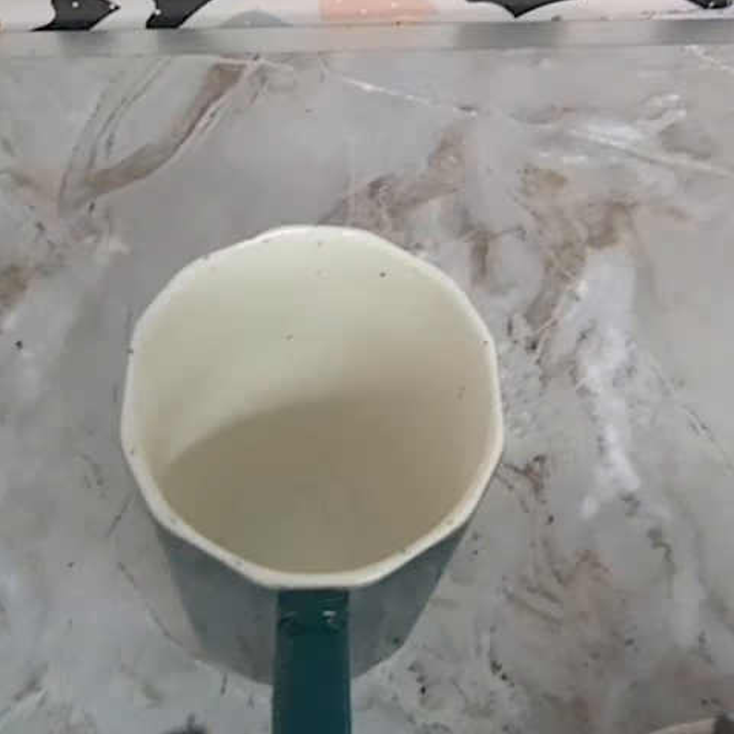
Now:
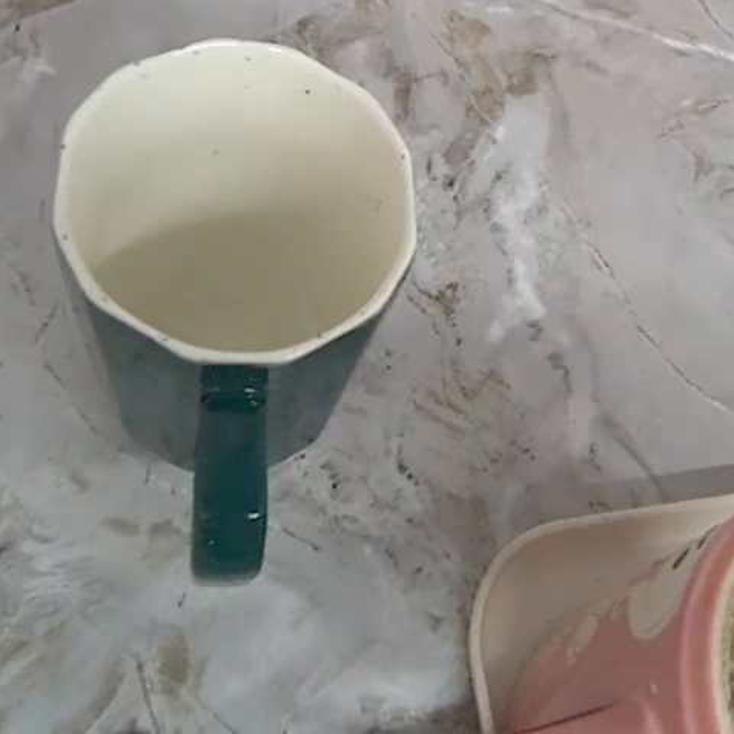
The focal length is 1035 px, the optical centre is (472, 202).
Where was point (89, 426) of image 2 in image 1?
[163, 630]
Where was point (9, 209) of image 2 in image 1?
[82, 396]
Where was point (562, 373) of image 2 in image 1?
[664, 552]
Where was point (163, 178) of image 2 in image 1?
[235, 372]
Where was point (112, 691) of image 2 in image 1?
out of view
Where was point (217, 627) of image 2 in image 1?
out of view
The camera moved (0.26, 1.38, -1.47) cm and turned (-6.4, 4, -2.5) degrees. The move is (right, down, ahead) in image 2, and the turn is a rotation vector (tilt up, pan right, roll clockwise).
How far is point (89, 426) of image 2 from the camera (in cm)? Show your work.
Same point in image 1: (163, 630)
Lens distortion: small, but non-square pixels can throw off triangulation
Depth ≈ 31.9 cm
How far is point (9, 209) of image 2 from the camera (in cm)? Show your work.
Same point in image 1: (82, 396)
Lens distortion: small, but non-square pixels can throw off triangulation
Depth ≈ 34.7 cm
